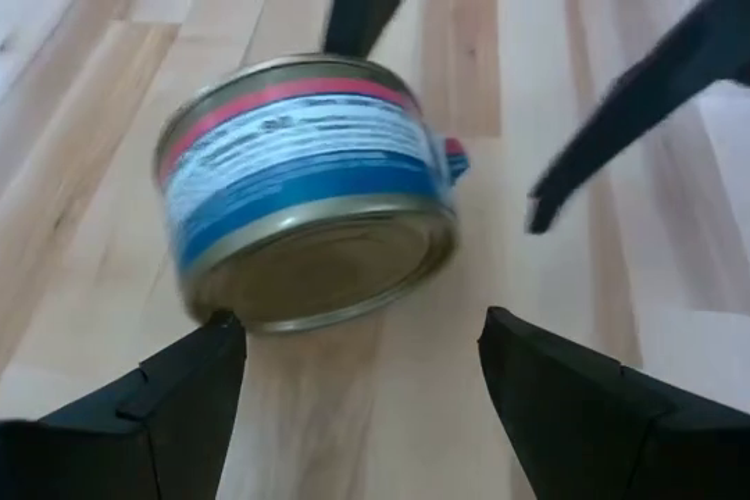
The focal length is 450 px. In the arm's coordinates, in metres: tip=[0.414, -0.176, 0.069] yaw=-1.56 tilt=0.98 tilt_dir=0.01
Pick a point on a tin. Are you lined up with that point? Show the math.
Tin: pixel (309, 188)
Going straight down, the gripper lands at: (351, 400)
Error right in the image ≈ -0.012 m
Error up in the image ≈ 0.018 m
Image right, in the arm's axes = (cos(yaw), sin(yaw)) = (cos(-1.56), sin(-1.56)) = (0.011, -1.000)
Image up, in the arm's axes = (-sin(yaw), cos(yaw)) = (1.000, 0.011)
Move = error right · image right + error up · image up = -0.012 · (0.011, -1.000) + 0.018 · (1.000, 0.011) = (0.018, 0.012) m
Goal = tip + move = (0.414, -0.176) + (0.018, 0.012) = (0.432, -0.164) m
Length of the move = √(0.018² + 0.012²) = 0.022 m
Lined up (within 0.02 m)? 0.022 ≥ 0.02, so no
